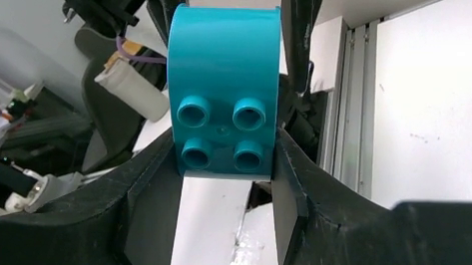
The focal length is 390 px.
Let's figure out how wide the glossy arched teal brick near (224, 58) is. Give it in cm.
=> 3.0 centimeters.
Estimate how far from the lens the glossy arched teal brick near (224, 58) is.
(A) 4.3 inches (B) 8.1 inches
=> A
